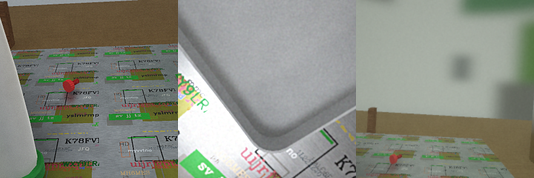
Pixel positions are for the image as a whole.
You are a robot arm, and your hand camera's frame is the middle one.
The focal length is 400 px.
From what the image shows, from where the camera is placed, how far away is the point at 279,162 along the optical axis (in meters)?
0.365

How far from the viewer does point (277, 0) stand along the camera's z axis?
0.315 metres

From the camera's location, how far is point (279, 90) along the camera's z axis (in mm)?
339

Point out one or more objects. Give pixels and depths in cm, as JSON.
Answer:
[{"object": "tray", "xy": [282, 33], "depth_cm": 32.3}]

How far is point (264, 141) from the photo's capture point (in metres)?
0.342
